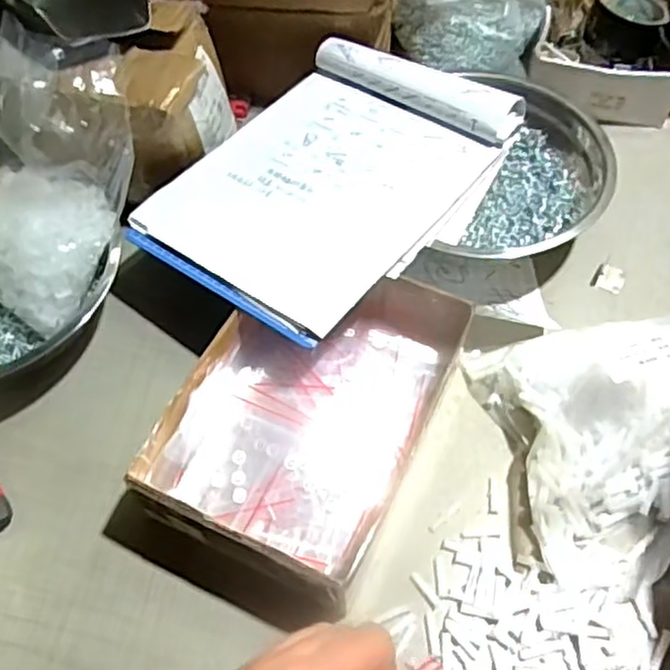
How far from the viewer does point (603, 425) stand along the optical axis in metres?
0.527

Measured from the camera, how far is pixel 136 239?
59.0 centimetres

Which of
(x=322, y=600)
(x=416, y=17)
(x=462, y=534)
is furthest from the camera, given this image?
(x=416, y=17)

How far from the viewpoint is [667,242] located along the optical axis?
0.675m

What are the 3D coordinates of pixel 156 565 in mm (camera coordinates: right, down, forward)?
(-133, 172, 509)

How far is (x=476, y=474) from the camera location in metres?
0.541

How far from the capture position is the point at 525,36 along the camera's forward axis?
0.787m

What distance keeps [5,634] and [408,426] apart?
0.330 metres

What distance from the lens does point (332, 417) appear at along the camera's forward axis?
543mm

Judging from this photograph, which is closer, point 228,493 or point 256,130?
point 228,493

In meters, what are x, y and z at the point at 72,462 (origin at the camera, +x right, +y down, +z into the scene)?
(-0.215, 0.104, 0.561)

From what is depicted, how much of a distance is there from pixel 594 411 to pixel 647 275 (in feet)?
0.650

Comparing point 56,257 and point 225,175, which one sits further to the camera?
point 225,175

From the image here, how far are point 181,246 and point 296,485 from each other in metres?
0.223

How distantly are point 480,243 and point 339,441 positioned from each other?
24.4cm

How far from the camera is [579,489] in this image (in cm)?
51.6

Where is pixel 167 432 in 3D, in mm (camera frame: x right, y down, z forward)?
(-124, 72, 505)

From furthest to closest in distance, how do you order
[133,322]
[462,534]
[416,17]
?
[416,17] > [133,322] > [462,534]

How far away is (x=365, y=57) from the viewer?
0.678 m

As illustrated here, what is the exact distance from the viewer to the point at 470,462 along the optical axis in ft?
1.797

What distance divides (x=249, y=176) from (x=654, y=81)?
450 millimetres

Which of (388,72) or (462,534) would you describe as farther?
(388,72)

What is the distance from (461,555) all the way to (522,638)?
0.068 metres
